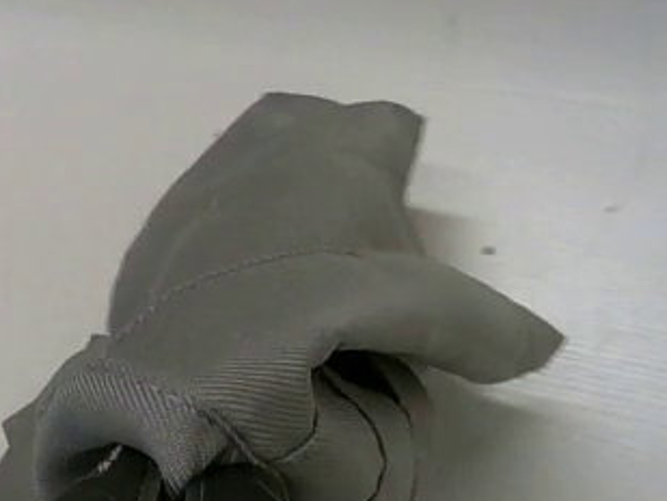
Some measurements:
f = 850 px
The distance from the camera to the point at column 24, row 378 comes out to 59.2 cm.
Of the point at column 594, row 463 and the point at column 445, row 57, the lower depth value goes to the point at column 594, row 463.
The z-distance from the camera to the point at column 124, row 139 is 63.6 cm.
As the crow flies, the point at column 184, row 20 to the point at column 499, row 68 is 24.0 cm.
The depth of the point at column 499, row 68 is 58.7 cm.
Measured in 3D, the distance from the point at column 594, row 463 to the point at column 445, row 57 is 28.1 cm.
